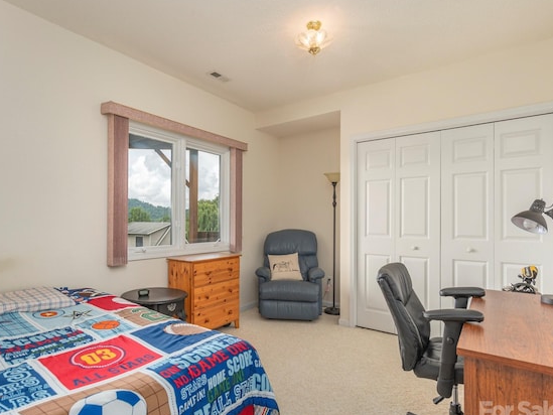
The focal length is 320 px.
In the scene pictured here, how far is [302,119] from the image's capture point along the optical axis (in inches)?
164

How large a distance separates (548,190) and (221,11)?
298 centimetres

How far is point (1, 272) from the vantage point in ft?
7.01

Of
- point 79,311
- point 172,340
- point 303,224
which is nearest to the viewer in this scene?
point 172,340

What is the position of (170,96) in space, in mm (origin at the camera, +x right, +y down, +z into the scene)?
(-1132, -1180, 3390)

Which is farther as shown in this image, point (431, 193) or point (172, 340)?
point (431, 193)

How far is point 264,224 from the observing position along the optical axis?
4.68m

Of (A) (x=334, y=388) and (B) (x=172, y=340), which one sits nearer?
(B) (x=172, y=340)

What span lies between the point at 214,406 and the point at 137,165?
8.35 feet

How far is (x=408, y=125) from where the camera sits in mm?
3412

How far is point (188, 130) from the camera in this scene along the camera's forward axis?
11.5 feet

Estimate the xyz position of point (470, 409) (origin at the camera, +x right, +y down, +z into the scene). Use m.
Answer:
(0.70, 0.73, 1.16)

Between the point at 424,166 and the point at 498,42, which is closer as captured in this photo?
the point at 498,42

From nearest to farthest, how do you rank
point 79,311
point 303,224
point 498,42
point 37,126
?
1. point 79,311
2. point 37,126
3. point 498,42
4. point 303,224

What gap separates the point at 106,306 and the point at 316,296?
236cm

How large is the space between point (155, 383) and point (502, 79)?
139 inches

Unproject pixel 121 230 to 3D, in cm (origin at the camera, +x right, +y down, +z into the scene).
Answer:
(-140, 21, 281)

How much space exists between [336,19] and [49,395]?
9.11 feet

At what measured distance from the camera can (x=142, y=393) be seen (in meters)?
1.09

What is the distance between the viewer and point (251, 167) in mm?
4487

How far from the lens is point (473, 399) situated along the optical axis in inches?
45.4

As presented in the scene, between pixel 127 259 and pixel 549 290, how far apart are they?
3674 millimetres

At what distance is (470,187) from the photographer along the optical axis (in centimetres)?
311
